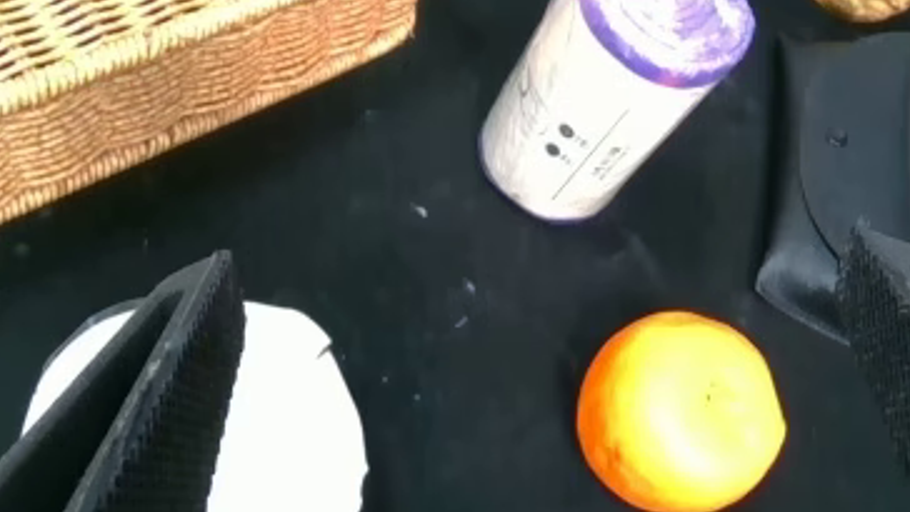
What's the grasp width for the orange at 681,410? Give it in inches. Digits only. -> 2.9
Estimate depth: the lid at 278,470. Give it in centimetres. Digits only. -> 24.8
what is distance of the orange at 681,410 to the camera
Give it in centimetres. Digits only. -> 27.9
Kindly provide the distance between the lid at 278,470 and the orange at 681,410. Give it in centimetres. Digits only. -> 13.6
